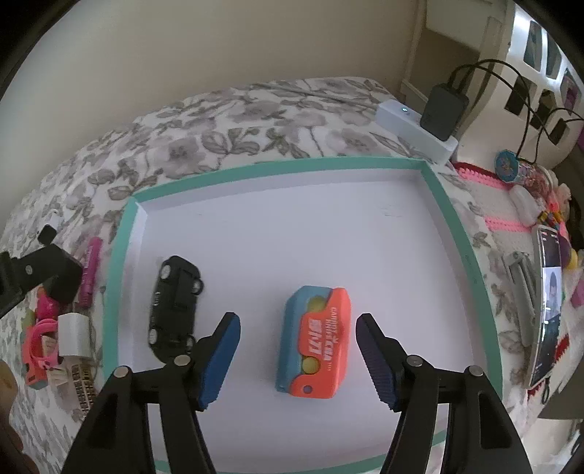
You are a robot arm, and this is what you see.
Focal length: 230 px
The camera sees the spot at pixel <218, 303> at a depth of 16 centimeters.
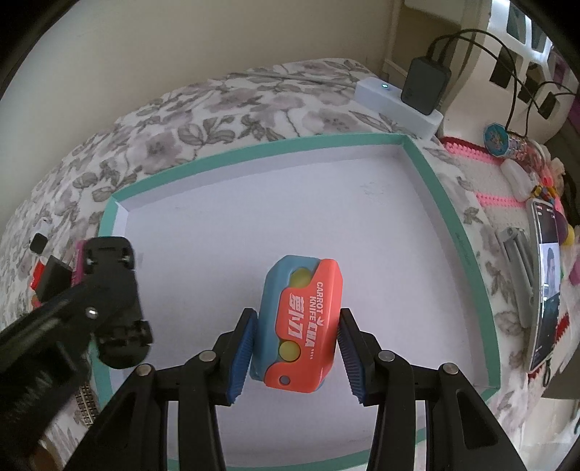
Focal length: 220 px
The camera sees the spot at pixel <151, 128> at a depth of 24 centimeters.
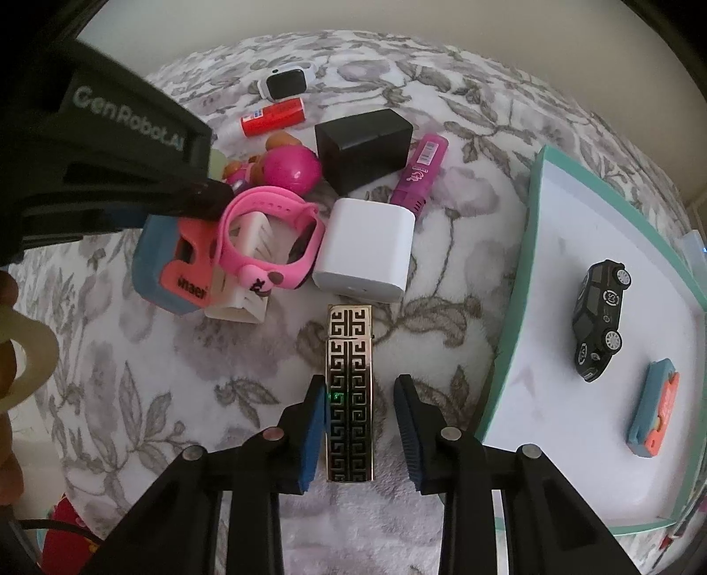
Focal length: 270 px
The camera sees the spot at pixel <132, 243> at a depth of 16 centimeters.
